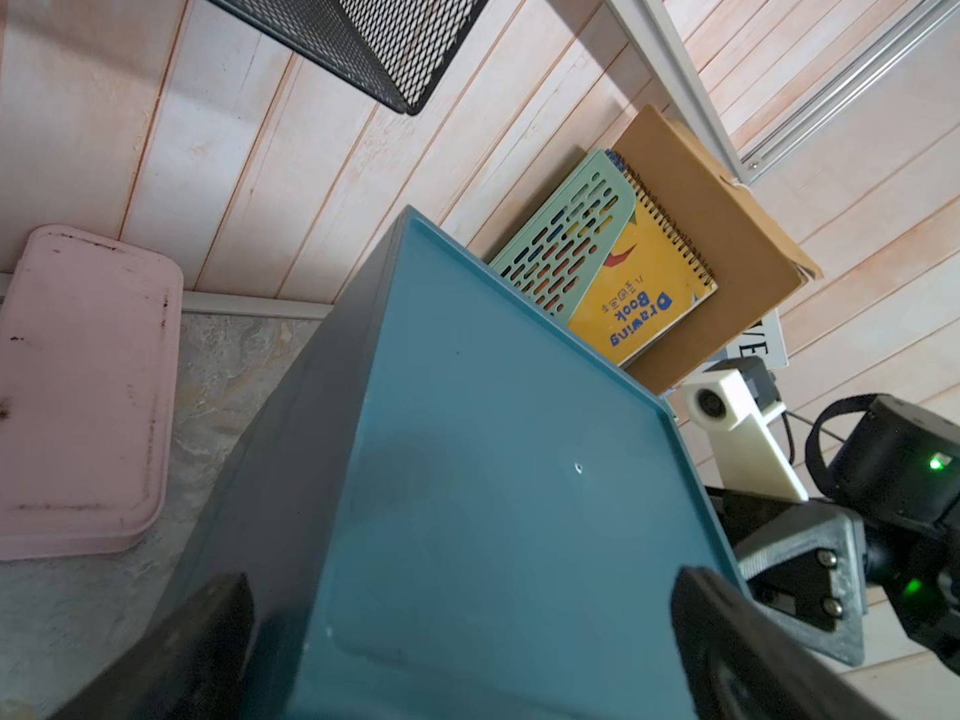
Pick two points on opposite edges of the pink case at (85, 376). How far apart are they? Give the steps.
Actual size ≈ 19.9 cm
Edge pixels: (30, 558), (126, 244)
Size in the image = √((126 - 30)² + (558 - 244)²) = 328 px
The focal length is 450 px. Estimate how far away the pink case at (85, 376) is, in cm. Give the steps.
Distance from the camera = focal length · actual size / size in the image = 450 · 19.9 / 328 = 27.3 cm
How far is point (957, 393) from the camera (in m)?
0.610
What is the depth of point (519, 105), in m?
0.440
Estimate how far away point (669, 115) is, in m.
0.522
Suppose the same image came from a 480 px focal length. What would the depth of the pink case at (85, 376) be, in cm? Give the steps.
Distance from the camera = focal length · actual size / size in the image = 480 · 19.9 / 328 = 29.1 cm
